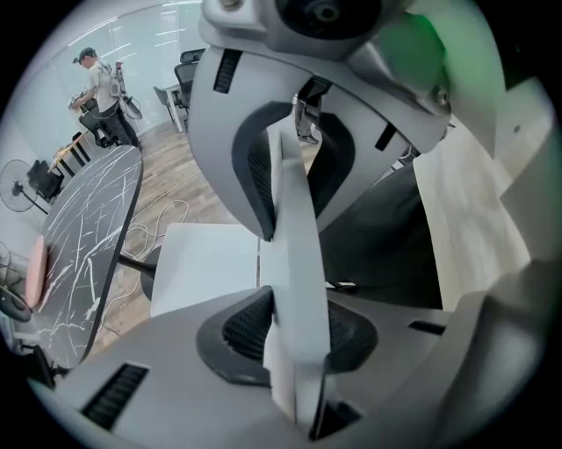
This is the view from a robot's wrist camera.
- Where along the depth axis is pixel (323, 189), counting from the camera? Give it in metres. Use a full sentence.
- The depth of pixel (323, 189) is 0.093 m.
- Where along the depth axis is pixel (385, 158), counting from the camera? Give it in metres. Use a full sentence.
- The depth of pixel (385, 158) is 0.083 m.
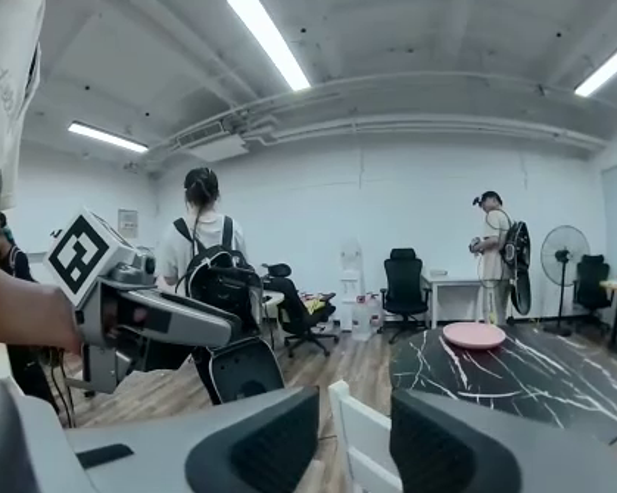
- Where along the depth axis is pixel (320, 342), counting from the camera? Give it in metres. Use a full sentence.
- The depth of pixel (320, 342) is 2.299 m.
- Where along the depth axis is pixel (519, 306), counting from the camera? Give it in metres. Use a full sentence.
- The depth of pixel (519, 306) is 1.400 m.
